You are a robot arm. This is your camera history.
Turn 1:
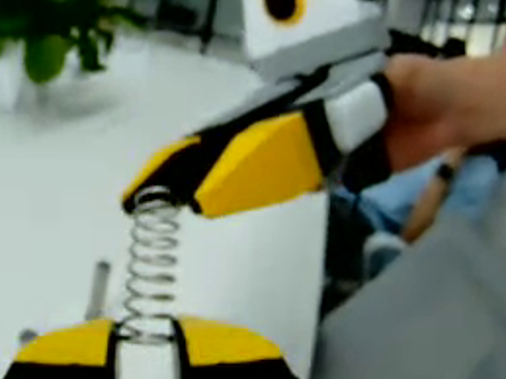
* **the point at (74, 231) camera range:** 0.389 m
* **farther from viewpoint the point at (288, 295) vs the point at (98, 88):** the point at (98, 88)
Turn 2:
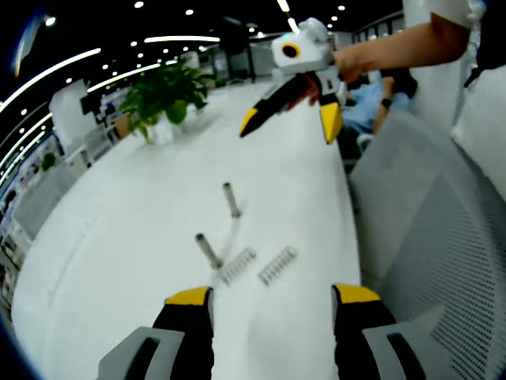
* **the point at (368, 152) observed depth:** 0.264 m
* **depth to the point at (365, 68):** 0.230 m
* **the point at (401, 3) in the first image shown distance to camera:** 5.871 m
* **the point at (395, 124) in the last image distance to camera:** 0.203 m
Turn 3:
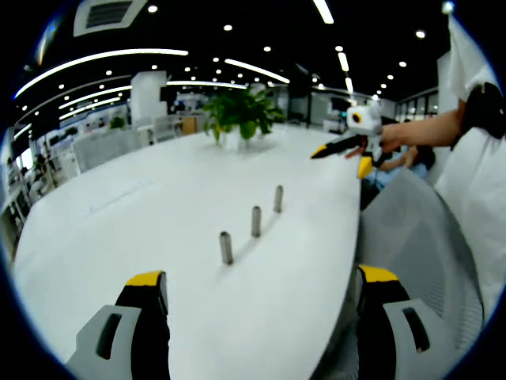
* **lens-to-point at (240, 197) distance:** 0.400 m
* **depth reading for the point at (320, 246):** 0.267 m
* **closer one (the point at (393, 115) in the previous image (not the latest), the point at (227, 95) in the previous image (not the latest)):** the point at (393, 115) in the previous image (not the latest)
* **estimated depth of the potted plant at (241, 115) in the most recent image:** 0.649 m
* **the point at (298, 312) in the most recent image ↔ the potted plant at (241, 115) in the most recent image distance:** 0.690 m
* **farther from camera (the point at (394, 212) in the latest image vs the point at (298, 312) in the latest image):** the point at (394, 212) in the latest image
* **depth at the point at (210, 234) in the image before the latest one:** 0.262 m
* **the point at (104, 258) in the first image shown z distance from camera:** 0.370 m
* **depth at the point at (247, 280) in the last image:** 0.210 m
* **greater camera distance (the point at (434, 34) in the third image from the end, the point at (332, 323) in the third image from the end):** the point at (434, 34) in the third image from the end
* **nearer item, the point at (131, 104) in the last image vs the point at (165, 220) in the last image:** the point at (165, 220) in the last image
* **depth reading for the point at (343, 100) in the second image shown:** 0.194 m
